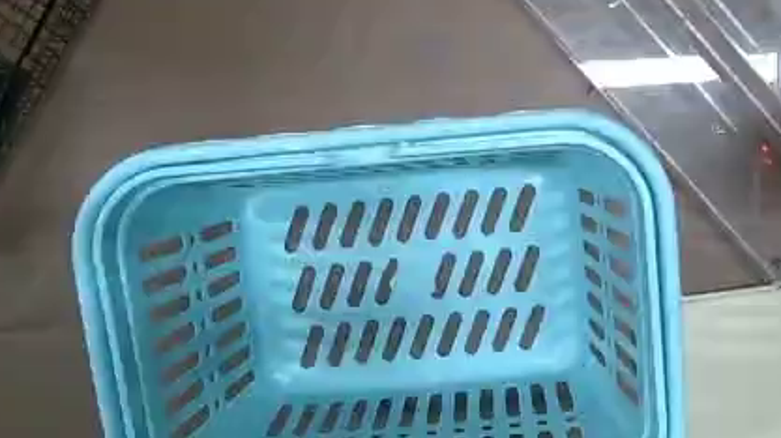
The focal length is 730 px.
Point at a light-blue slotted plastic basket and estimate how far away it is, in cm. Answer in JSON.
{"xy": [427, 311], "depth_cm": 56.9}
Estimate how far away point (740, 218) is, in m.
0.558
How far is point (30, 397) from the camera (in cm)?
58.4
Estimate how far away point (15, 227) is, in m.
0.563
